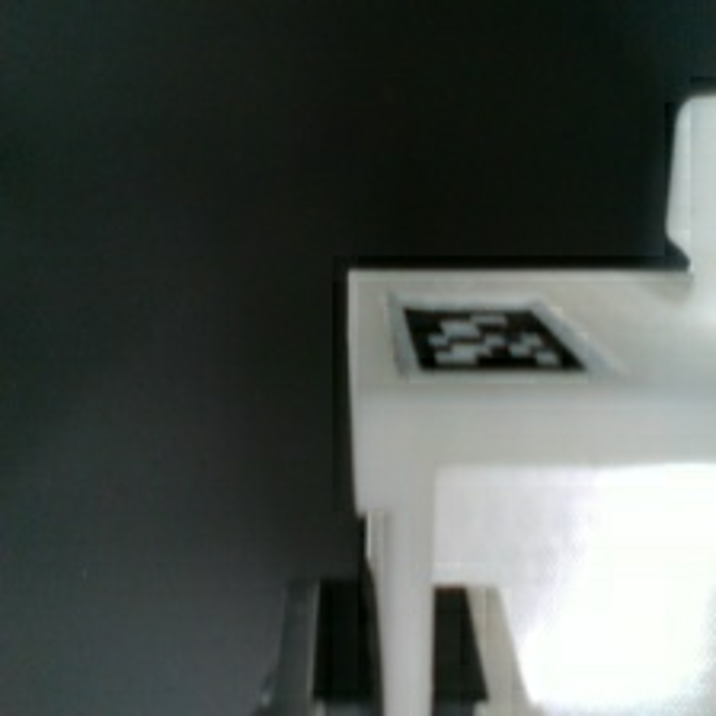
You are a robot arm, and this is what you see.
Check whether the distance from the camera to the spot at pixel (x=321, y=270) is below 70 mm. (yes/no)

No.

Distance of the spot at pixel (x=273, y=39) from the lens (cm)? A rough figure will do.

The camera is 11 cm from the spot at pixel (x=273, y=39).

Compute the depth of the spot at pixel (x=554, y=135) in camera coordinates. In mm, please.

Around 125 mm.

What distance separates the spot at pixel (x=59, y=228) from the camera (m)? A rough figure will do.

Estimated at 0.11 m.

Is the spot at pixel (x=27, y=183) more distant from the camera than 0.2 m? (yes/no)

No.

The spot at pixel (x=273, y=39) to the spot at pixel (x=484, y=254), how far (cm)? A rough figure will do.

roughly 6 cm

